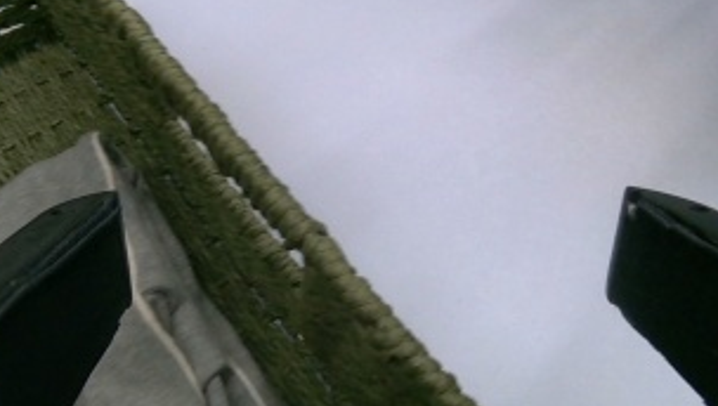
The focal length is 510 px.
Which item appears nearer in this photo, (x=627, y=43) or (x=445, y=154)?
(x=445, y=154)

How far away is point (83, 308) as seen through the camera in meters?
0.076

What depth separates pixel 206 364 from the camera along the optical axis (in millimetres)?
176

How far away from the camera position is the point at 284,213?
0.385ft

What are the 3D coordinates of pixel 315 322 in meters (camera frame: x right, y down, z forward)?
(-0.011, 0.030, 0.132)

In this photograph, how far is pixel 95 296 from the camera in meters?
0.080

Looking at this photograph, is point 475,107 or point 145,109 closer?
point 145,109

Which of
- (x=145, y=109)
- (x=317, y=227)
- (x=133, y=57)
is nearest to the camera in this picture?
(x=317, y=227)

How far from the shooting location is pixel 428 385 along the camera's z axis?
0.103 metres

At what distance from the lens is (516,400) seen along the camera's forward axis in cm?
22.3

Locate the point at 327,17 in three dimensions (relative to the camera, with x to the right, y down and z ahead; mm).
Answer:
(-20, -115, 313)

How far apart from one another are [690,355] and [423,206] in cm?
18.1

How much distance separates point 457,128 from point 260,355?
0.164 m

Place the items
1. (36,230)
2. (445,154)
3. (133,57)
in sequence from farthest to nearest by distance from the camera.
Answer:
(445,154), (133,57), (36,230)

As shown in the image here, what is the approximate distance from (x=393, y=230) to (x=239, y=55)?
136 millimetres

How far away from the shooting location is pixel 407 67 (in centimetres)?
30.2

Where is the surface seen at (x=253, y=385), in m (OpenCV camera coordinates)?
(-0.038, 0.066, 0.185)

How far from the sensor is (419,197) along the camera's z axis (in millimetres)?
262

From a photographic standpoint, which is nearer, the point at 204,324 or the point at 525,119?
the point at 204,324

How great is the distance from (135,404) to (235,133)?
0.107 metres

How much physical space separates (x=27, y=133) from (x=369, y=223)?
17.6 cm

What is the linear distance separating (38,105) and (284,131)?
0.127 metres

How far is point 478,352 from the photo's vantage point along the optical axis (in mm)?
230
